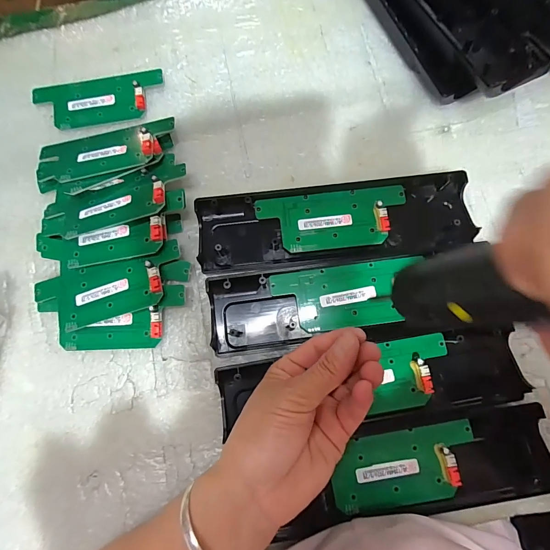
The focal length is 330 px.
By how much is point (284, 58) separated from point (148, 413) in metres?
0.38

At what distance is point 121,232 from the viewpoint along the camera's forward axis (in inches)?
11.43

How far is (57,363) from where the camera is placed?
0.950 ft

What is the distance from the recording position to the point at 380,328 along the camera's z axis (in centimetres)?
27.7

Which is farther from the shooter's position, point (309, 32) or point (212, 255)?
point (309, 32)

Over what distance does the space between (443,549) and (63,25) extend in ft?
1.92

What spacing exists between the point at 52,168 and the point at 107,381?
0.691 feet

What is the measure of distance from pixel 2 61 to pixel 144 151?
0.769ft

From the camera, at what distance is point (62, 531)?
0.26 m

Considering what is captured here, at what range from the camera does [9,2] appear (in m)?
1.15

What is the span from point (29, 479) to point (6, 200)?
258mm

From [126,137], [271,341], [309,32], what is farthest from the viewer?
[309,32]

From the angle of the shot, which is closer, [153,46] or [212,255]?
[212,255]

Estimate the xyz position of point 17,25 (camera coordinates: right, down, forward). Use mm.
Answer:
(-300, -291, 379)

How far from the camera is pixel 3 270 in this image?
1.019 feet

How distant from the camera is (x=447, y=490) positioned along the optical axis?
25.2cm

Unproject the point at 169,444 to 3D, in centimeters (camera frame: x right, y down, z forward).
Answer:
(-9.0, 14.4, 27.7)

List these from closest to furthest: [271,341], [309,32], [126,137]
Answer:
[271,341] < [126,137] < [309,32]

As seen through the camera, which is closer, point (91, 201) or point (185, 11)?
point (91, 201)

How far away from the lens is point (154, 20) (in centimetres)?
36.6

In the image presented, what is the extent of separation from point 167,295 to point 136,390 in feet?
0.28

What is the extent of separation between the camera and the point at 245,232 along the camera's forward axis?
1.019ft

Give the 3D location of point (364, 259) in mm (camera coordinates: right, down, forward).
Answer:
(81, -14, 294)
